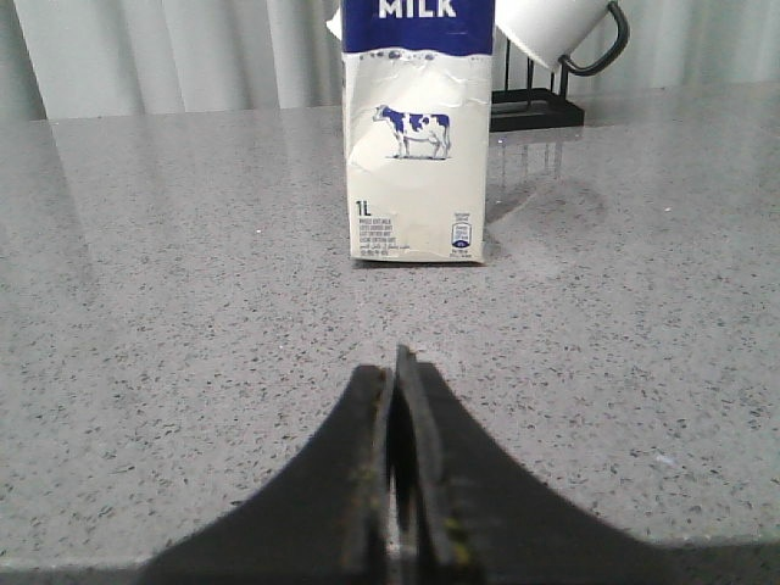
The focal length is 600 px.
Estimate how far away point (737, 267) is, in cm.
31.7
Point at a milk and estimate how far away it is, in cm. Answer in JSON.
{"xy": [418, 63], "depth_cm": 28.6}
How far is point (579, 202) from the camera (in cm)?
41.5
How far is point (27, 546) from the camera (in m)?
0.18
